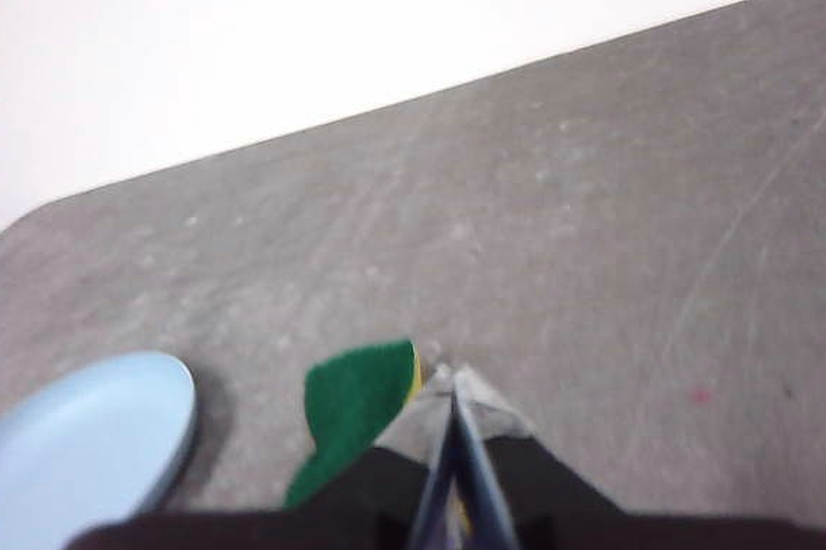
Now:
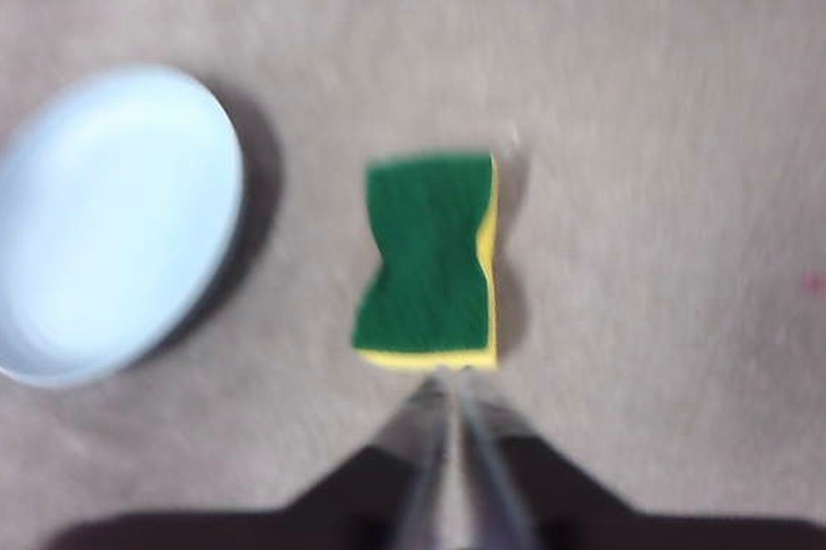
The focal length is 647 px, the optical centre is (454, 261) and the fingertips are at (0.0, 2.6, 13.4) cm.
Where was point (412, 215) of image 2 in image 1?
[344, 396]
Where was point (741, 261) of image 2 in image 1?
[635, 392]
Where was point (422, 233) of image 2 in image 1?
[352, 407]
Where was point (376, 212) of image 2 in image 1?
[312, 405]
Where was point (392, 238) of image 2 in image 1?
[326, 421]
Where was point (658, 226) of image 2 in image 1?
[562, 384]
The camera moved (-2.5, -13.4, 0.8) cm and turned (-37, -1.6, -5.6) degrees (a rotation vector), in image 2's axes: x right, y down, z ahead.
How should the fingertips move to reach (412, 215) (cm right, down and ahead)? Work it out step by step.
Same point in image 1: (344, 396)
Lens distortion: small
With the camera's turn undone = (344, 396) rotated by (37, 1.6, 5.6) degrees = (363, -55)
Parallax in y = -55 - 215 = -270 px
Pixels from centre = -55 - 261 = -316 px
Depth = (focal length * move down - pixels from centre * move ahead) / parallax = (647 * (-13.4) - (-316) * 0.8) / (-270) = (-8669.8 - (-252.8)) / (-270) = -8417 / (-270) = 31.2 cm
Right of the camera = (x - centre x) * depth / focal length = (412 - 454) * 31.2 / 647 = -2.0 cm
Down from the camera = (y - centre y) * depth / focal length = (215 - 261) * 31.2 / 647 = -2.2 cm
Offset = (right, down, depth) - fingertips = (-2.0, -2.2, 31.2) - (0.0, 2.6, 13.4) = (-2.0, -4.8, 17.8) cm
Is that point where the fingertips would close? no
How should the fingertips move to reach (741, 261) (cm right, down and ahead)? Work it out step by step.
Same point in image 1: (635, 392)
Lens distortion: small
With the camera's turn undone = (635, 392) rotated by (37, 1.6, 5.6) degrees = (677, -27)
Parallax in y = -27 - 261 = -288 px
Pixels from centre = -27 - 261 = -288 px
Depth = (focal length * move down - pixels from centre * move ahead) / parallax = (647 * (-13.4) - (-288) * 0.8) / (-288) = (-8669.8 - (-230.4)) / (-288) = -8439.4 / (-288) = 29.3 cm
Right of the camera = (x - centre x) * depth / focal length = (741 - 454) * 29.3 / 647 = 13.0 cm
Down from the camera = (y - centre y) * depth / focal length = (261 - 261) * 29.3 / 647 = 0.0 cm
Offset = (right, down, depth) - fingertips = (13.0, 0.0, 29.3) - (0.0, 2.6, 13.4) = (13.0, -2.6, 15.9) cm
Is that point where the fingertips would close? no
